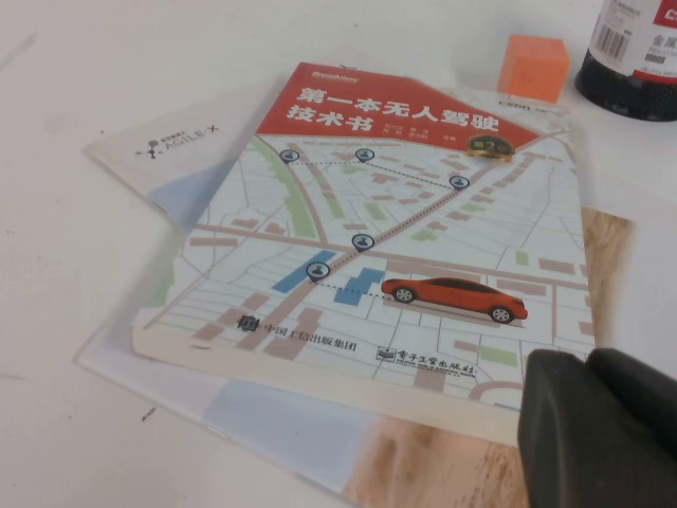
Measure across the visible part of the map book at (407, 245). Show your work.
Actual size ≈ 18.9 cm
Opposite edges: (212, 198), (587, 288)
Apparent size = √((587 − 212)² + (288 − 198)²) = 386 px
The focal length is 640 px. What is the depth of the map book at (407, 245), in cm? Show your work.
Distance = focal length × actual size / apparent size = 640 × 18.9 / 386 = 31.3 cm
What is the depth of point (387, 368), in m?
0.25
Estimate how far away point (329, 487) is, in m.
0.23
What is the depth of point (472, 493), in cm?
22.7
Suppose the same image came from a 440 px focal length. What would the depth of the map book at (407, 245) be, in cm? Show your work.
Distance = focal length × actual size / apparent size = 440 × 18.9 / 386 = 21.5 cm
